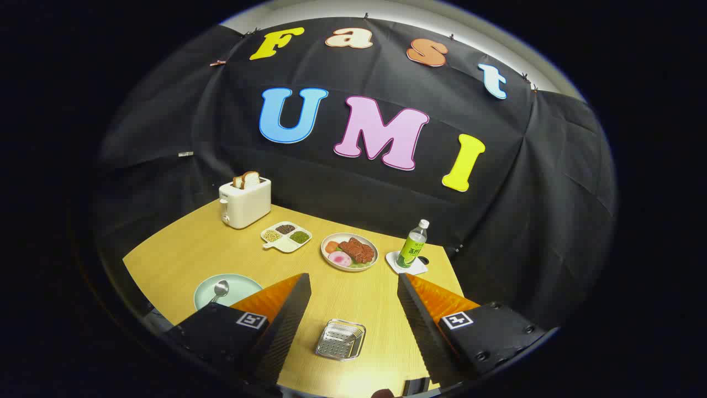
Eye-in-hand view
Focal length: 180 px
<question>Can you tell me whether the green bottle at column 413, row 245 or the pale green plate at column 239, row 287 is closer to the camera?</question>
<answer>pale green plate</answer>
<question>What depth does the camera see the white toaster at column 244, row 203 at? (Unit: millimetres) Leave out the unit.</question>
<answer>575</answer>
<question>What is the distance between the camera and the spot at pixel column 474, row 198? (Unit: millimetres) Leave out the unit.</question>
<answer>790</answer>
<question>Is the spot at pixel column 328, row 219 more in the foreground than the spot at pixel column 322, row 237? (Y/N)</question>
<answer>N</answer>
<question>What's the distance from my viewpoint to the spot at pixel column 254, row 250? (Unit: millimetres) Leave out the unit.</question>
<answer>515</answer>
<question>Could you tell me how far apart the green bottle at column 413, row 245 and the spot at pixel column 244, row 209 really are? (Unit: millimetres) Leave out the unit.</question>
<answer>609</answer>
